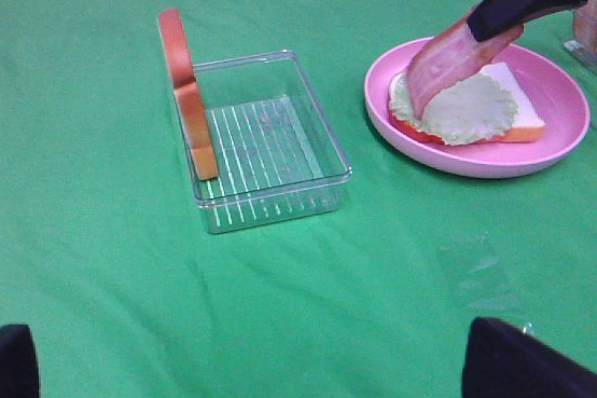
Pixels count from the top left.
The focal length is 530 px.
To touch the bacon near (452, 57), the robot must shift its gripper 7.0 inches right, 1.5 inches up and 14.7 inches forward.
